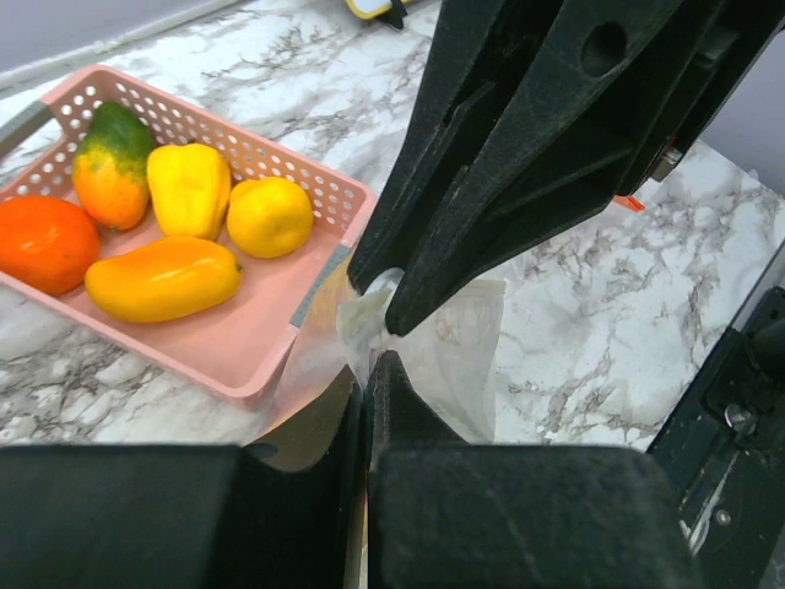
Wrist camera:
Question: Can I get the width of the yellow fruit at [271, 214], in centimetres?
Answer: Approximately 7.3 cm.

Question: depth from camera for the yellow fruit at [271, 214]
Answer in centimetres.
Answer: Approximately 40.9 cm.

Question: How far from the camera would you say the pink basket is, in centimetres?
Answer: Approximately 41.6 cm.

